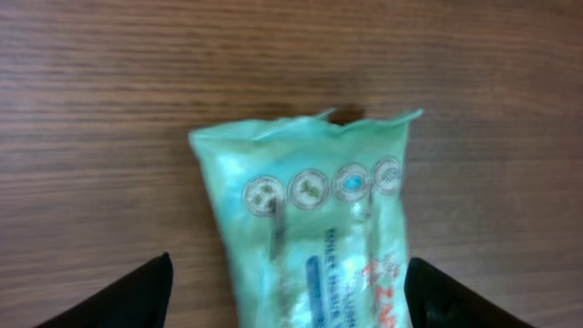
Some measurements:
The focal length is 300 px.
1. Teleop check — nudging the hand 0.0082 meters forward, would it still be short of the packet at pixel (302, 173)? Reply YES or NO.
YES
2. gripper cam: up or down to line up with the packet?
up
